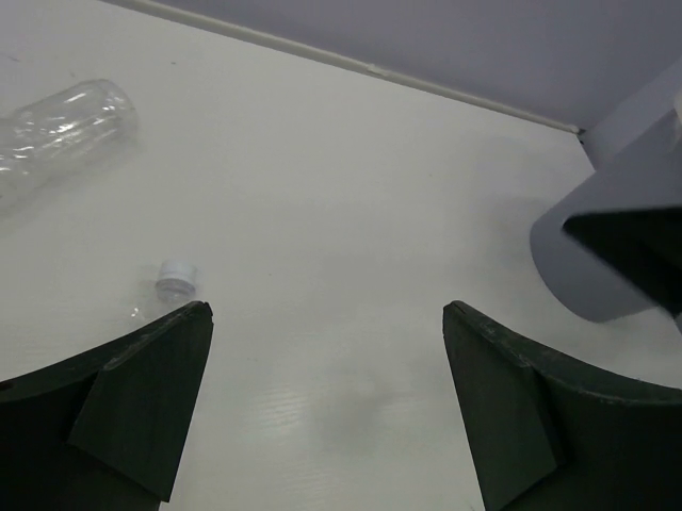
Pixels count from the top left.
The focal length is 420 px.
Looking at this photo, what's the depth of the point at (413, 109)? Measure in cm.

68.0

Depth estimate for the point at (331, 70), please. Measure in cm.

63.6

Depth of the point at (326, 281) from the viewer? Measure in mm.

454

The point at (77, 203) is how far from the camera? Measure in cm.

38.0

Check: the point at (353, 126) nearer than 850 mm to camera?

Yes

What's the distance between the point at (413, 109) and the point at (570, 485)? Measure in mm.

678

